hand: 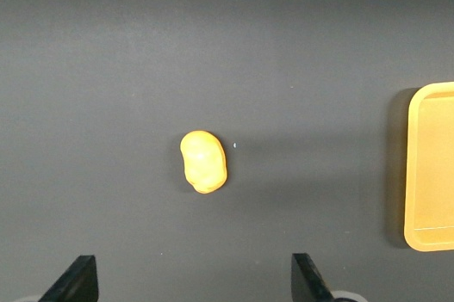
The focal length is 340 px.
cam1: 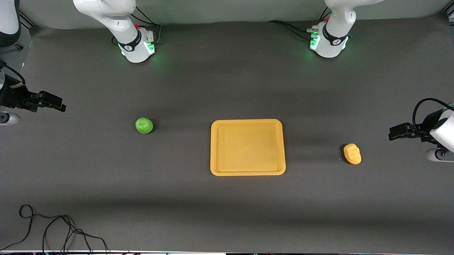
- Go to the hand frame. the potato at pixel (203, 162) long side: 9.3 cm.
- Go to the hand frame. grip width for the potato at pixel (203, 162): 6.4 cm.
